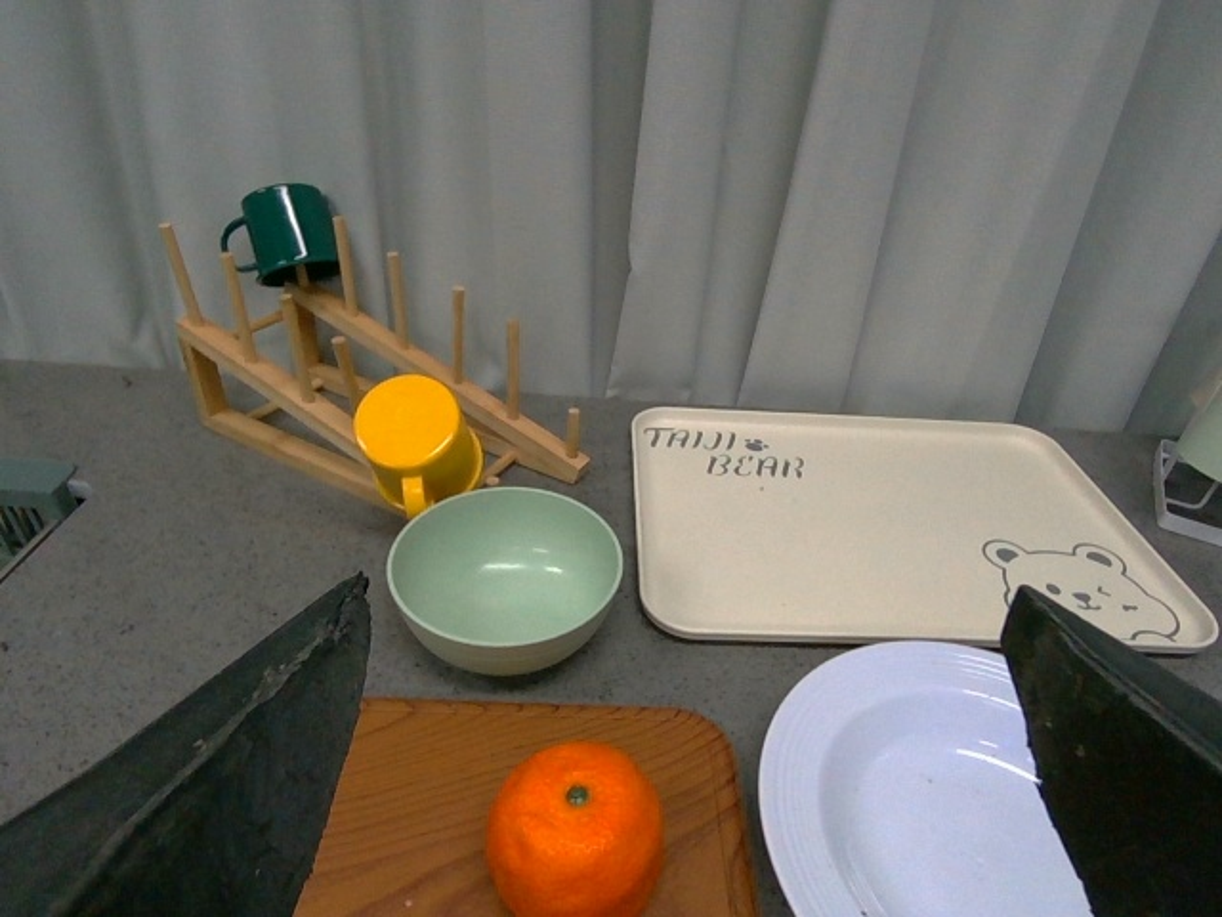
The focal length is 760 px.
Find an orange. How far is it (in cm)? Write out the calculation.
Location: (573, 830)
Edge pixels: (487, 828), (663, 828)
Span in the image = 663 - 487 = 176 px
True span ≈ 7.1 cm
Depth = focal length × true span / span in the image = 760 × 7.1 / 176 = 30.7 cm
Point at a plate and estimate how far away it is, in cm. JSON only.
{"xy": [913, 803], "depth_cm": 39.2}
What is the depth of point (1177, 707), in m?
0.075
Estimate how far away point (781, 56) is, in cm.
58.1
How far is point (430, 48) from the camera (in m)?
0.579
